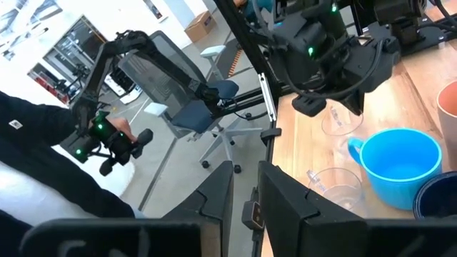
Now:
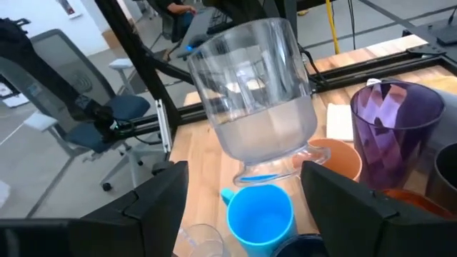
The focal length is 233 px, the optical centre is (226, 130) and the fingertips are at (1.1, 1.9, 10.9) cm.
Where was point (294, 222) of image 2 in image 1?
[441, 163]
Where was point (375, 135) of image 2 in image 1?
out of view
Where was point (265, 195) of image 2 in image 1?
[404, 141]
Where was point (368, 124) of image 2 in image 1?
out of view
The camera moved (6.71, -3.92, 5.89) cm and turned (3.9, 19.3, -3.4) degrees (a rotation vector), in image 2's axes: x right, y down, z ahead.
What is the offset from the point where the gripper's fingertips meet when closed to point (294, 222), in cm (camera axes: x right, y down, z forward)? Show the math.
Match in image 1: (441, 163)
Lens distortion: small
Corrected for the turn = (441, 163) rotated by (-3.9, -19.3, 3.4) degrees = (326, 179)
Disparity in y = 179 - 222 = -43 px
Pixels from centre = 179 - 130 = 49 px
Depth = (focal length × move down - pixels from centre × move ahead) / disparity = (233 × (-3.92) - 49 × 5.89) / (-43) = (-913.36 - 288.61) / (-43) = -1201.97 / (-43) = 28.0 cm
Right of the camera = (x - centre x) × depth / focal length = (294 - 226) × 28.0 / 233 = 8.2 cm
Down from the camera = (y - centre y) × depth / focal length = (222 - 130) × 28.0 / 233 = 11.1 cm
Offset = (right, down, depth) - fingertips = (8.2, 11.1, 28.0) - (1.1, 1.9, 10.9) = (7.1, 9.2, 17.1) cm
Is that point where the fingertips would close? no
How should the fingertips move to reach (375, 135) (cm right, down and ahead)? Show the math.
Match in image 1: out of view, so can't triangulate
Depth by eye ≈ 26.3 cm
Right of the camera ≈ 17.0 cm
Down from the camera ≈ 0.6 cm
Offset = (right, down, depth) - fingertips = (17.0, 0.6, 26.3) - (1.1, 1.9, 10.9) = (15.9, -1.3, 15.4) cm
Is that point where the fingertips would close? no
